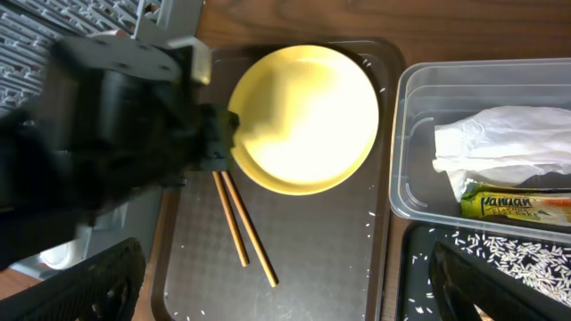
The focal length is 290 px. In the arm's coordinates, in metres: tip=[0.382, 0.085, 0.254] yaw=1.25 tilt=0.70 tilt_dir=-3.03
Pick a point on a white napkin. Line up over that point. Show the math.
White napkin: pixel (506, 145)
Where the gripper would land: (357, 231)
Error right in the image ≈ 0.145 m
Error up in the image ≈ 0.084 m
Image right, in the arm's axes = (cos(yaw), sin(yaw)) = (cos(1.25), sin(1.25)) = (0.315, 0.949)
Image up, in the arm's axes = (-sin(yaw), cos(yaw)) = (-0.949, 0.315)
Move = error right · image right + error up · image up = 0.145 · (0.315, 0.949) + 0.084 · (-0.949, 0.315) = (-0.034, 0.164) m
Target = tip + move = (0.382, 0.085) + (-0.034, 0.164) = (0.348, 0.249) m
Length of the move = √((-0.034)² + 0.164²) = 0.167 m
Lined up already (within 0.02 m)? 0.167 ≥ 0.02, so no
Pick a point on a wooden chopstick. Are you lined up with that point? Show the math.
Wooden chopstick: pixel (238, 243)
Where the gripper would land: (357, 231)
Error right in the image ≈ -0.151 m
Error up in the image ≈ -0.019 m
Image right, in the arm's axes = (cos(yaw), sin(yaw)) = (cos(1.25), sin(1.25)) = (0.315, 0.949)
Image up, in the arm's axes = (-sin(yaw), cos(yaw)) = (-0.949, 0.315)
Move = error right · image right + error up · image up = -0.151 · (0.315, 0.949) + (-0.019) · (-0.949, 0.315) = (-0.030, -0.149) m
Target = tip + move = (0.382, 0.085) + (-0.030, -0.149) = (0.352, -0.064) m
Length of the move = √((-0.030)² + (-0.149)²) = 0.152 m
Lined up (within 0.02 m)? 0.152 ≥ 0.02, so no
